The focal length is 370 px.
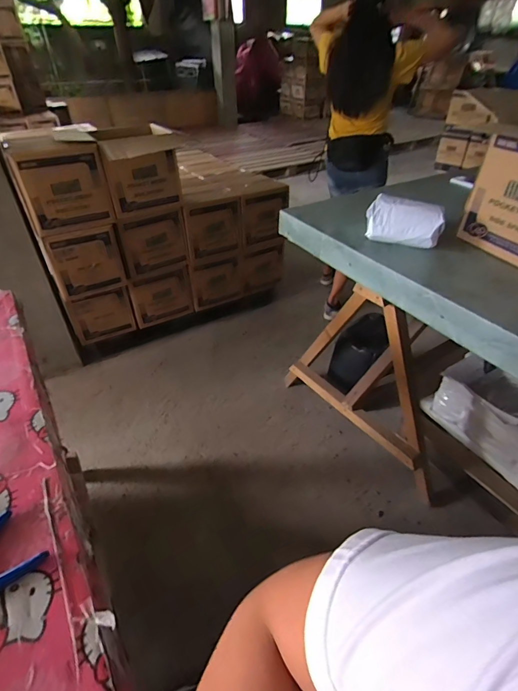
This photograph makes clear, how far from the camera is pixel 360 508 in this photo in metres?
1.304

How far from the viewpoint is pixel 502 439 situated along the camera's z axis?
1249mm

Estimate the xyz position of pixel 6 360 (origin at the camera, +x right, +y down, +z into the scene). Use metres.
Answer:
(-0.455, 0.028, 0.666)

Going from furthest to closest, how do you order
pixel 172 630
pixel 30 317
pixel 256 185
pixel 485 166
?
pixel 256 185
pixel 30 317
pixel 172 630
pixel 485 166

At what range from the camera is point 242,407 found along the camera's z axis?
65.73 inches

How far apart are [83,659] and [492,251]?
1165 millimetres

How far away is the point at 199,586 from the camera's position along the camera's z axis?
1.228 meters

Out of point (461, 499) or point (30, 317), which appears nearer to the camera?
point (461, 499)

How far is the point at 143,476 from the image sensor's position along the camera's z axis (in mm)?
1429

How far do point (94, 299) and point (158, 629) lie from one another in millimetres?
1323

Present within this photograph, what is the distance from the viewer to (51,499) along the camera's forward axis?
469 mm

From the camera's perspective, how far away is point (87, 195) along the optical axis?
1422mm

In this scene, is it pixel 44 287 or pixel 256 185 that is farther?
pixel 256 185

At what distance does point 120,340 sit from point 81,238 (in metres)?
0.625

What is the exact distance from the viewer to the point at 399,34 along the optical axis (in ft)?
4.644

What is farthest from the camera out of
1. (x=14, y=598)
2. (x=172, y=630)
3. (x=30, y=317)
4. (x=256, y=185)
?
(x=256, y=185)

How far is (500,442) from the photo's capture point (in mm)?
1258

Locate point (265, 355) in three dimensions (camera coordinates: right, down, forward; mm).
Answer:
(35, 51, 1918)

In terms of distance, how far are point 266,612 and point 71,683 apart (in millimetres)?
218

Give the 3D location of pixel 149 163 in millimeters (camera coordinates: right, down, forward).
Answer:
(-433, -717, 1458)

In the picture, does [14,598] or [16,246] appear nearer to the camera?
[14,598]

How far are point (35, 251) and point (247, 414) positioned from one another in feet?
3.690

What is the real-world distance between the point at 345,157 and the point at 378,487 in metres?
1.435
